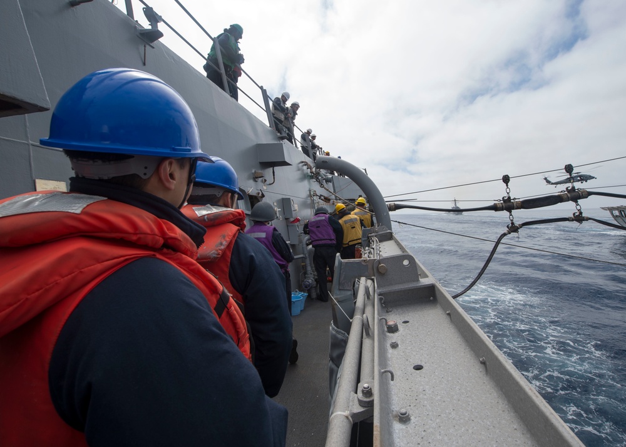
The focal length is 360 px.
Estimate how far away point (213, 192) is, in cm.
160.9
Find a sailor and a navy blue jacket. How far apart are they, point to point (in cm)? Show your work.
Sailor: pixel (242, 267), depth ~ 136.2 cm
Navy blue jacket: pixel (263, 308), depth ~ 136.6 cm
Offset in the image plane ~ 17.6 cm
Depth offset = 136.6 - 136.2 = 0.4 cm
Total distance = sqrt(offset in the image plane**2 + depth offset**2) = sqrt(17.6**2 + 0.4**2) = 17.6 cm
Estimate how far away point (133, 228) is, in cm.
69.2
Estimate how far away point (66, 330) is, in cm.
61.2
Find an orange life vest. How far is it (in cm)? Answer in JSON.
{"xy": [218, 238], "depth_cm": 133.5}
